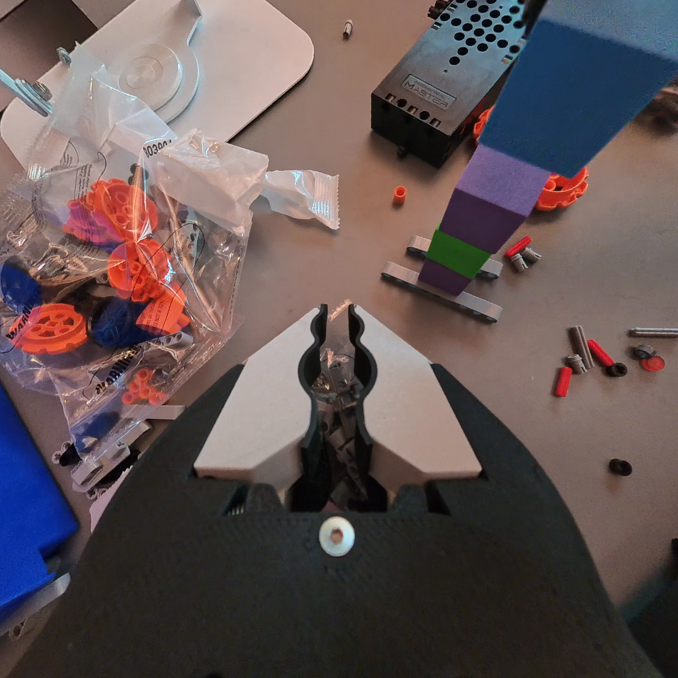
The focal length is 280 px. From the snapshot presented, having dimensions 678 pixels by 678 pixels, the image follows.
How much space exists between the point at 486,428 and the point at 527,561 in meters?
0.030

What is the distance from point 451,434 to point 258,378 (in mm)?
58

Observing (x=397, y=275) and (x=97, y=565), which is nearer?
(x=97, y=565)

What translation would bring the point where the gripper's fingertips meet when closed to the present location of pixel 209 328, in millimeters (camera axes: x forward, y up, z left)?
(12, -10, 74)

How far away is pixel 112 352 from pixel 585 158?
0.742ft

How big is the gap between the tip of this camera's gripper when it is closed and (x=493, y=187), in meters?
0.085

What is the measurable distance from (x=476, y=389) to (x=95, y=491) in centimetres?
23.1

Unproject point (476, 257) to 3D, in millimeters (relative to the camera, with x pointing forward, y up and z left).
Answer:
(121, 34, -59)

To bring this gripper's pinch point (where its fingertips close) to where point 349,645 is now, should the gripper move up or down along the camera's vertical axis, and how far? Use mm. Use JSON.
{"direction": "down", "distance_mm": 57}

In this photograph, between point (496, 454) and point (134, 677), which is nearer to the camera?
point (134, 677)

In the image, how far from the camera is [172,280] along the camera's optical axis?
0.158 metres

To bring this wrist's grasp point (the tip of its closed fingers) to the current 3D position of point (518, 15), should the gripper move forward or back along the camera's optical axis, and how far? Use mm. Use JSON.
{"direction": "forward", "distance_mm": 19}

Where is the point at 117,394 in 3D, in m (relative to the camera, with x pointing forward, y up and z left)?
(0.165, -0.032, 0.128)

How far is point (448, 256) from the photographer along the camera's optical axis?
12.9 cm

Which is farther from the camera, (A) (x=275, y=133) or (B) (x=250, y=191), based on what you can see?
(A) (x=275, y=133)

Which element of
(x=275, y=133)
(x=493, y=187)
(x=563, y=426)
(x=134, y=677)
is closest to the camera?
(x=134, y=677)

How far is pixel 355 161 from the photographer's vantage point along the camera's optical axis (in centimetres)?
19.3

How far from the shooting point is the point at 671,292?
15.6 cm

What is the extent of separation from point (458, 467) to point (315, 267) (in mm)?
147

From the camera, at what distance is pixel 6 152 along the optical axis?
22.9cm

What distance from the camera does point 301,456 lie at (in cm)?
7.0

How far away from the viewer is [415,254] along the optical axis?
177 millimetres

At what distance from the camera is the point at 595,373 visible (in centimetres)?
15.4

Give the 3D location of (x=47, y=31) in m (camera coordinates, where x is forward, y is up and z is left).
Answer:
(0.249, 0.269, 0.255)

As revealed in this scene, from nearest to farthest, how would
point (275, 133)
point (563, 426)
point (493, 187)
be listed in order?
point (493, 187) → point (563, 426) → point (275, 133)

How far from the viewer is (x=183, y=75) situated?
0.213 meters

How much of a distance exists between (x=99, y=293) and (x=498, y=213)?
22.5 centimetres
